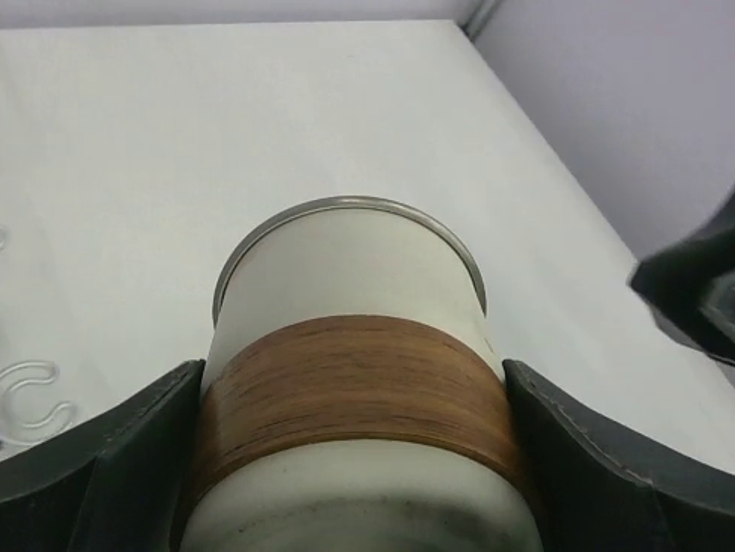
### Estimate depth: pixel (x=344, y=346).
10.1 cm

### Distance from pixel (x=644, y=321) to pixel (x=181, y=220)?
53.5 cm

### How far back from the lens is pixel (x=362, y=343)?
10.2 cm

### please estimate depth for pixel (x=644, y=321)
69.8 cm

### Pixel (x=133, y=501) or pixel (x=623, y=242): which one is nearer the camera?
pixel (x=133, y=501)

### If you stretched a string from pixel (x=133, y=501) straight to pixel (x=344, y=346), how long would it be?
4.3 cm

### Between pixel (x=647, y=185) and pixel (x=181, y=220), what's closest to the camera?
pixel (x=181, y=220)

